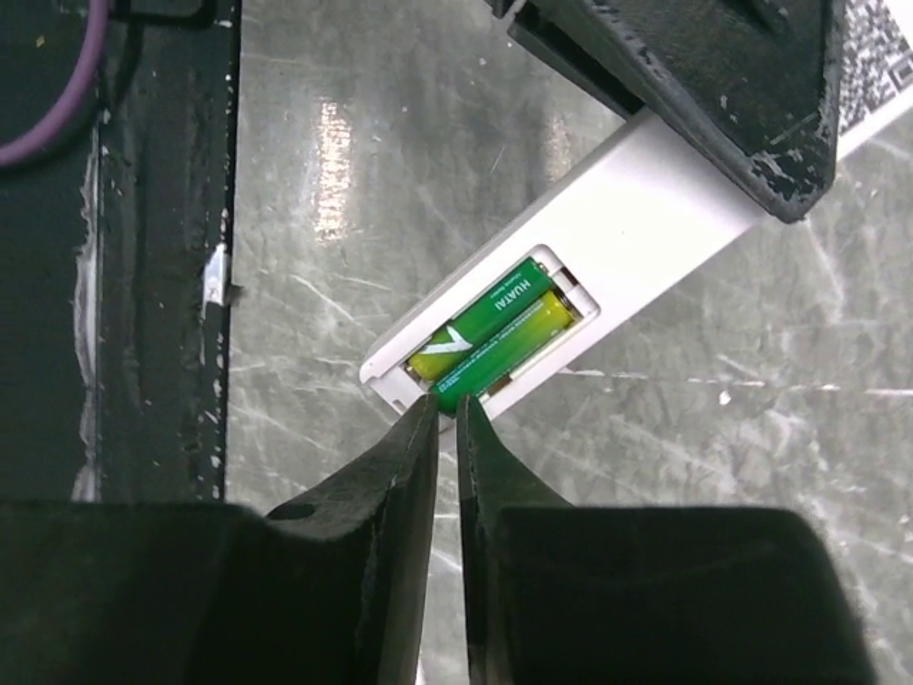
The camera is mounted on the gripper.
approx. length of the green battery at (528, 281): 4.0 cm
